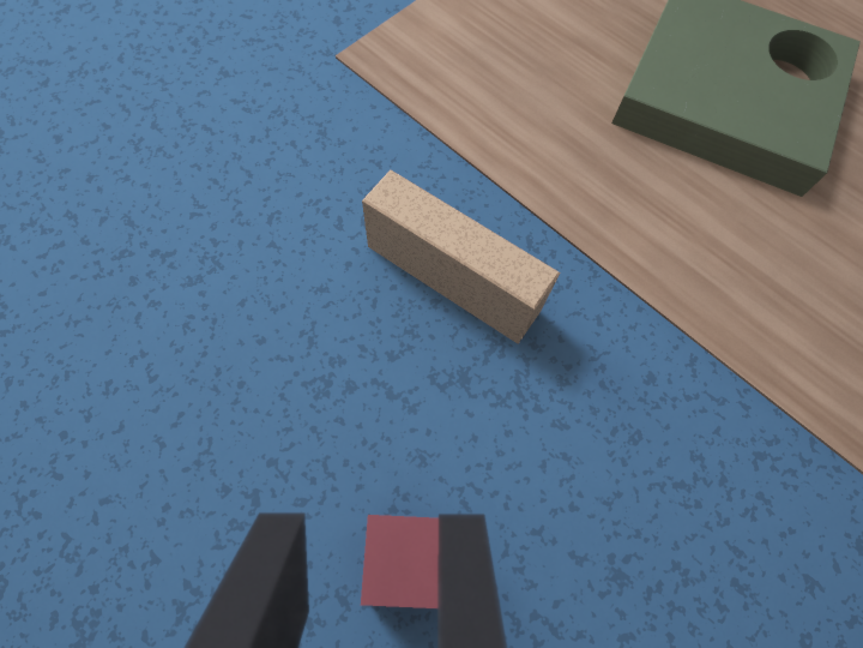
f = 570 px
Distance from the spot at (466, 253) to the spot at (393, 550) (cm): 10.2 centimeters
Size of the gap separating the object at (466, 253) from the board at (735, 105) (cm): 10.5 centimeters
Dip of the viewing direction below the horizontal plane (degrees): 67°
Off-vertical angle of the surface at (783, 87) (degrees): 90°
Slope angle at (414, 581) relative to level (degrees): 0°
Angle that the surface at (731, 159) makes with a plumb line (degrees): 0°
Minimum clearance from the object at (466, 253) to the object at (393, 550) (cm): 7.5 centimeters
